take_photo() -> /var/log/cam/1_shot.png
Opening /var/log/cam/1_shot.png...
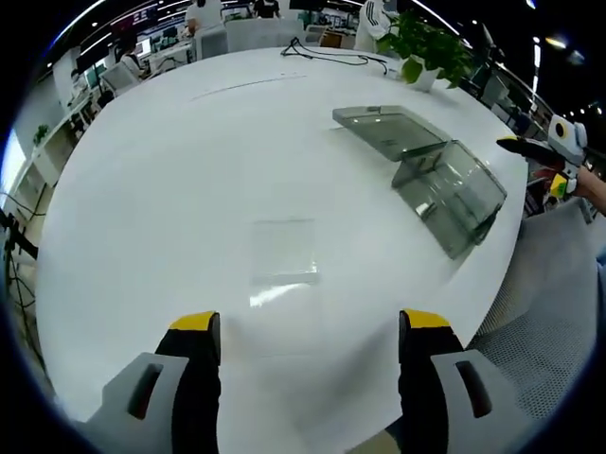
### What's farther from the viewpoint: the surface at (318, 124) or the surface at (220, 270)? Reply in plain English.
the surface at (318, 124)

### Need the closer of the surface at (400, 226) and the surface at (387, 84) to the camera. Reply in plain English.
The surface at (400, 226), it seems.

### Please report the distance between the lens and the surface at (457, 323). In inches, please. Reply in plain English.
I'd estimate 5.2 inches.

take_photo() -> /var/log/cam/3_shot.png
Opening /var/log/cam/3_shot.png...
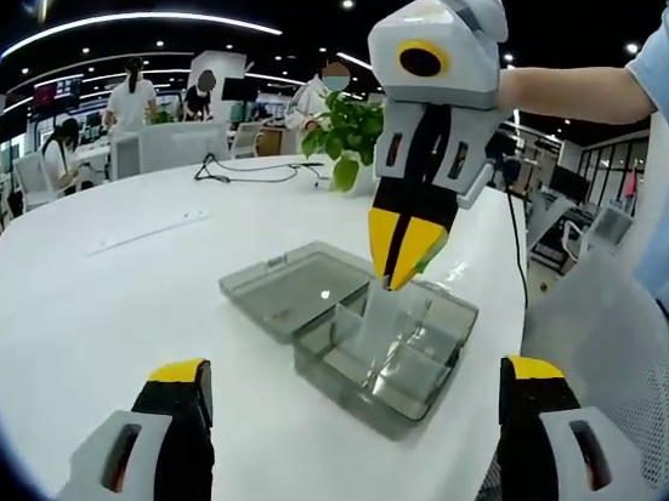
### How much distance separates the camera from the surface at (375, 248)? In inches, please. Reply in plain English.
Depth: 6.1 inches.

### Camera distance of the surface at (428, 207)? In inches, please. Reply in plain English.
About 5.4 inches.

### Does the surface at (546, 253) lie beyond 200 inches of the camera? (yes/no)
No

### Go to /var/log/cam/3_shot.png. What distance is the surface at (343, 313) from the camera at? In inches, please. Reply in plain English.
Roughly 8.5 inches.

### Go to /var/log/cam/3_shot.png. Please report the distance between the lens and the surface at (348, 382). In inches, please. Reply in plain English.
6.2 inches from the camera.

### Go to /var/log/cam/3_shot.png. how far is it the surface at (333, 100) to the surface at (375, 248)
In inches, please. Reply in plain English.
I get 26.2 inches.

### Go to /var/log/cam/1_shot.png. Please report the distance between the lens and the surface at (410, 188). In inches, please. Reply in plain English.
The surface at (410, 188) sits about 8.2 inches away.

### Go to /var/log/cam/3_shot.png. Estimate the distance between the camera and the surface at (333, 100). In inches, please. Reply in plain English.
About 26.0 inches from the camera.

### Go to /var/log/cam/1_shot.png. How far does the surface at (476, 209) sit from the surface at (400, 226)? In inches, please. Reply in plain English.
The distance is about 6.2 inches.

